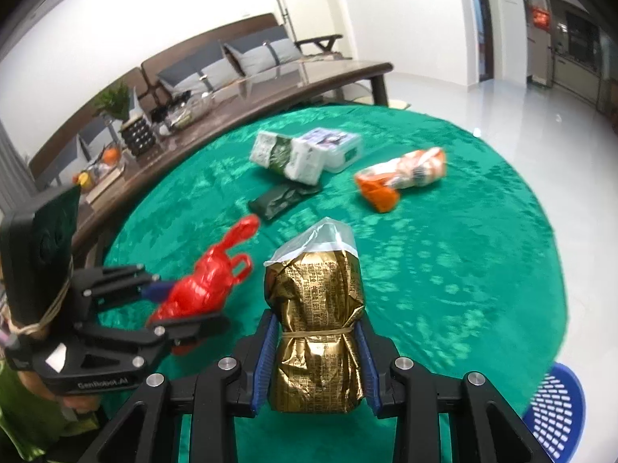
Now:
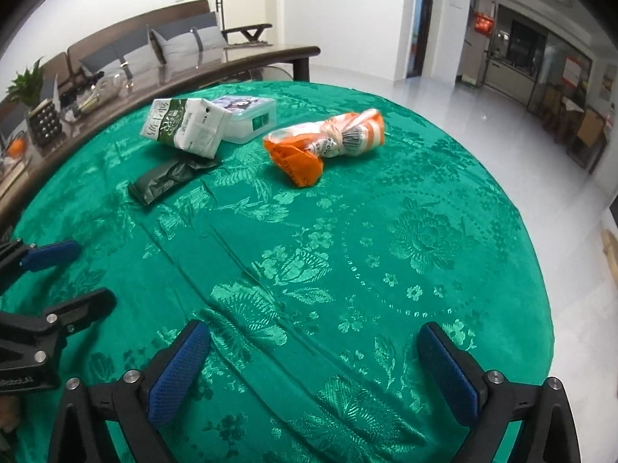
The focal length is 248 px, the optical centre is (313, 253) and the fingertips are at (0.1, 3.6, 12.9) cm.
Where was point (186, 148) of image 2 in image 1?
[295, 178]
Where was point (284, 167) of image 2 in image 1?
[370, 198]
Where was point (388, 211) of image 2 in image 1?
[443, 232]
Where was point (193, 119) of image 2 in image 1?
[300, 157]
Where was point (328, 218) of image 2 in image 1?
[400, 236]
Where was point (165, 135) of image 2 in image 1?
[275, 166]
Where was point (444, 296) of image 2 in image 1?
[472, 293]
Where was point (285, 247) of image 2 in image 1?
[369, 256]
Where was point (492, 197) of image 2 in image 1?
[530, 219]
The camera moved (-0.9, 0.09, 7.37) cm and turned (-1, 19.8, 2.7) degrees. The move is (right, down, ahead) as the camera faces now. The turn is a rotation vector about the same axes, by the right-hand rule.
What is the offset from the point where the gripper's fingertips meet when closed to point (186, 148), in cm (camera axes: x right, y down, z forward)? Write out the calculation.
Match in image 1: (295, 178)
Lens distortion: too large to triangulate
Estimated depth ~ 17.0 cm
Right of the camera ~ -10.4 cm
Down from the camera ~ -8.6 cm
From the fingertips = (right, down, depth) - fingertips = (-10.4, -8.6, 17.0) - (0.1, 3.6, 12.9) = (-10.5, -12.2, 4.1) cm
Between the fingers? no
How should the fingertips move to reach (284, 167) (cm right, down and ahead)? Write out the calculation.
Match in image 1: (370, 198)
Lens distortion: small
Without the rotation = (370, 198) rotated by (1, -19.8, -2.7) degrees = (281, 194)
Parallax in y = 194 - 167 = 27 px
Pixels from centre = 194 - 253 = -59 px
Depth = (focal length * move down - pixels from centre * move ahead) / parallax = (248 * 0.09 - (-59) * 7.37) / 27 = (22.32 - (-434.83)) / 27 = 457.15 / 27 = 16.9 cm
Right of the camera ~ -2.0 cm
Down from the camera ~ -6.2 cm
From the fingertips = (right, down, depth) - fingertips = (-2.0, -6.2, 16.9) - (0.1, 3.6, 12.9) = (-2.1, -9.8, 4.0) cm
Between the fingers? no
